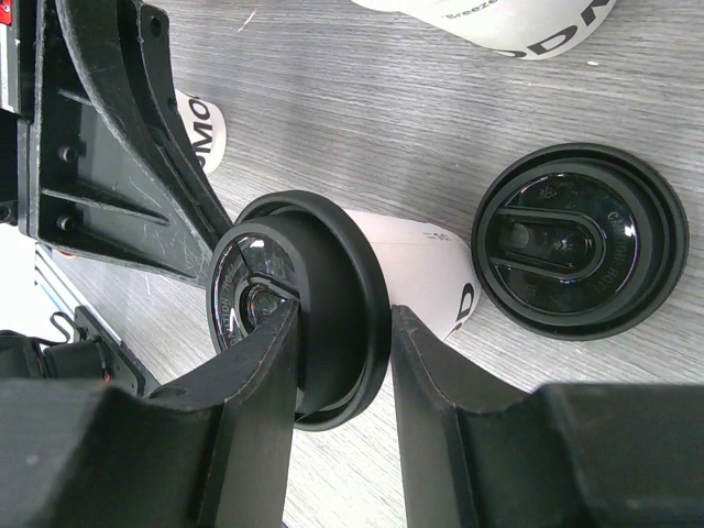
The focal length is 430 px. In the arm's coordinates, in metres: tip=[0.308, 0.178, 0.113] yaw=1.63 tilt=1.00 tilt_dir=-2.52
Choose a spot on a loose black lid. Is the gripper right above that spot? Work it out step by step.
Loose black lid: pixel (580, 240)
Going straight down, the gripper lands at: (468, 286)
Error right in the image: about 0.055 m
Error up in the image: about 0.026 m
Image right, in the arm's axes = (cos(yaw), sin(yaw)) = (cos(1.63), sin(1.63)) = (-0.059, 0.998)
Image up, in the arm's axes = (-sin(yaw), cos(yaw)) = (-0.998, -0.059)
Move = error right * image right + error up * image up = 0.055 * (-0.059, 0.998) + 0.026 * (-0.998, -0.059) = (-0.029, 0.053) m
Target = tip + move = (0.308, 0.178) + (-0.029, 0.053) = (0.279, 0.231) m
Length of the move = sqrt((-0.029)^2 + 0.053^2) = 0.060 m
Lined up (within 0.02 m)? 0.060 >= 0.02, so no
